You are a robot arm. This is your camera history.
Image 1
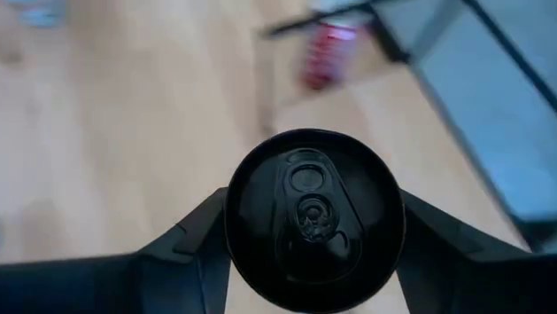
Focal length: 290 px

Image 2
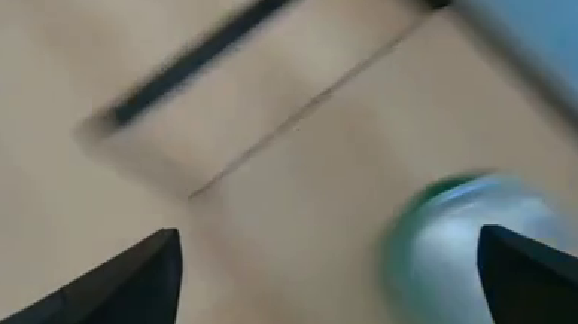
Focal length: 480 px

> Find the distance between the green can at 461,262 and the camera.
Around 0.267 meters.
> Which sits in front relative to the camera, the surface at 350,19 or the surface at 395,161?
The surface at 395,161.
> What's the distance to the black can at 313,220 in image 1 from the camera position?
Around 0.086 meters.
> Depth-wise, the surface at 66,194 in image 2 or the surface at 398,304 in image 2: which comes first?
The surface at 398,304 in image 2.
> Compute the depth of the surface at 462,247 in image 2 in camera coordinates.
Around 0.269 meters.
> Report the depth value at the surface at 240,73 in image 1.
Around 0.410 meters.
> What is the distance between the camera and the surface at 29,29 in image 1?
Around 0.414 meters.
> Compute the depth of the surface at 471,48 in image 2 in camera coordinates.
Around 0.306 meters.
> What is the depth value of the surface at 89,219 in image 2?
Around 0.344 meters.
